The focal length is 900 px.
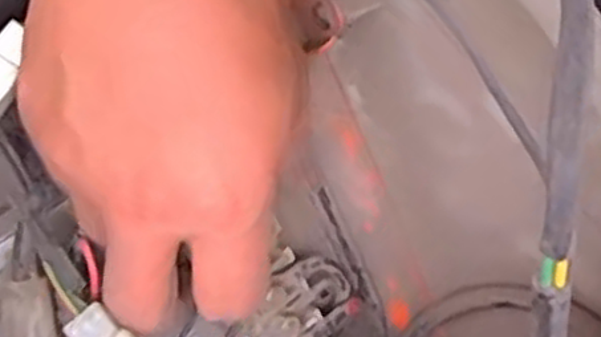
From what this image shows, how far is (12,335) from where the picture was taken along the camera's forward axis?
27.6 cm

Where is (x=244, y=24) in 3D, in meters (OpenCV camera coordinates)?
(-0.015, -0.038, 0.238)

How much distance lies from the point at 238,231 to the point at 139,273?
0.033m

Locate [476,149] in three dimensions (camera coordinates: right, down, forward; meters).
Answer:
(0.068, -0.007, 0.343)

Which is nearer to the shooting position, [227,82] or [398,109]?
[227,82]

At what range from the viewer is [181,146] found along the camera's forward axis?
0.784 ft

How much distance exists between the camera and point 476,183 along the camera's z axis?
350 millimetres

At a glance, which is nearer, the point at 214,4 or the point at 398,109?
the point at 214,4

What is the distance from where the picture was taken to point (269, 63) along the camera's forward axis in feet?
0.796

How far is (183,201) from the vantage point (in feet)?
0.800

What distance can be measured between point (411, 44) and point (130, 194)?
134 millimetres

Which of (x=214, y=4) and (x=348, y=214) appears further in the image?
(x=348, y=214)

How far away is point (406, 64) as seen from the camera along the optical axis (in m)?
0.338

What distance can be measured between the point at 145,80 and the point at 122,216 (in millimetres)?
40

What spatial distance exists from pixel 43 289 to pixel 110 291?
2.6 centimetres

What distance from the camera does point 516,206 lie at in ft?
1.126

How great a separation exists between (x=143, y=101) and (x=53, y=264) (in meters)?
0.064

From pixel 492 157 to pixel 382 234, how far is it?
64mm

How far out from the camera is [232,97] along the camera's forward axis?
24.0cm

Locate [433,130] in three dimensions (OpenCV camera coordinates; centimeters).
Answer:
(5.2, -1.5, 35.0)

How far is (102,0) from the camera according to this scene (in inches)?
8.88
